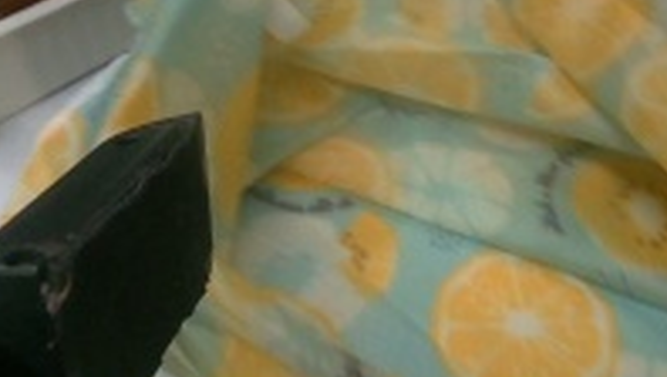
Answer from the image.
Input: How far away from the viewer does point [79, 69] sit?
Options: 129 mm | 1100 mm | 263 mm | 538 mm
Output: 263 mm
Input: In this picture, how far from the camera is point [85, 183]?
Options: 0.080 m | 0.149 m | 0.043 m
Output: 0.080 m
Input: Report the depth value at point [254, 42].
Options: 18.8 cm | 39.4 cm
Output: 18.8 cm
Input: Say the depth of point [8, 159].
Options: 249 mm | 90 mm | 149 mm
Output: 249 mm
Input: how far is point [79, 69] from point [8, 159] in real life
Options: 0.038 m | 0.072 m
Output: 0.038 m
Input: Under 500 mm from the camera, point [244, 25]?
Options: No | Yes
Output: Yes
